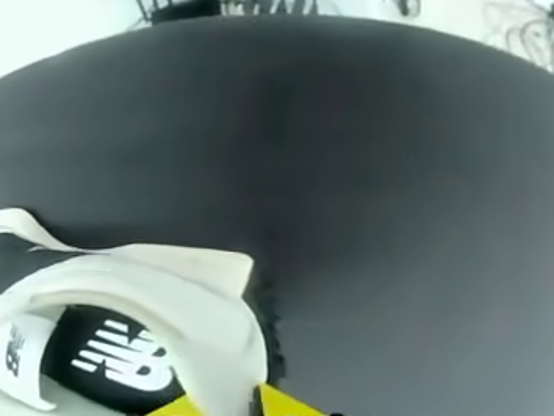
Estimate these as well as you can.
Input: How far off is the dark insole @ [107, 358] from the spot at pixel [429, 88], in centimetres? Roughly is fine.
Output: 22
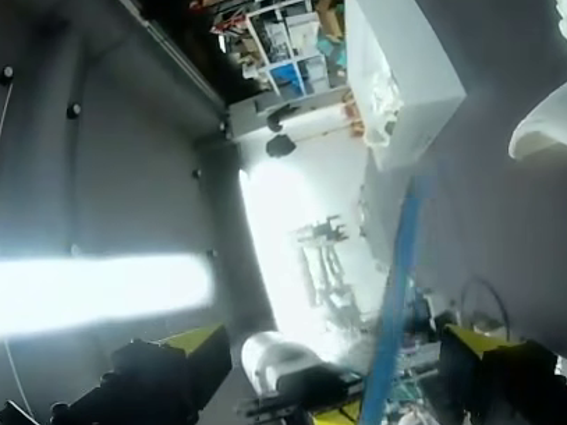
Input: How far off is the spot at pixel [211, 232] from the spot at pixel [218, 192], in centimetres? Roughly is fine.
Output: 72
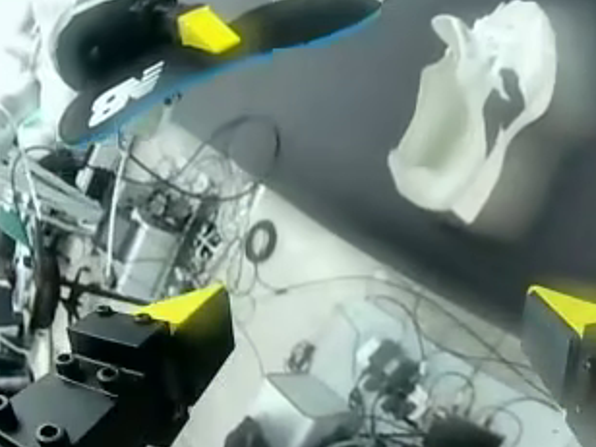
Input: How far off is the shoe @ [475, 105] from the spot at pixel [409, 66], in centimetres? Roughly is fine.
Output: 22
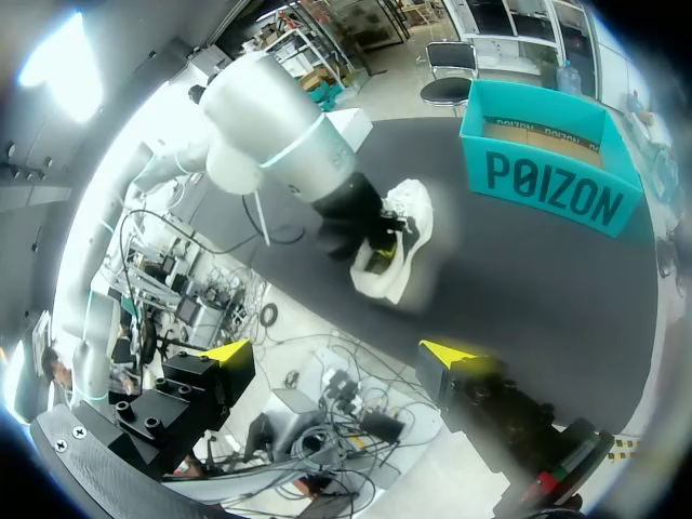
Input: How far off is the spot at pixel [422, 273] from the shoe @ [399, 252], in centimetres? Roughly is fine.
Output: 8
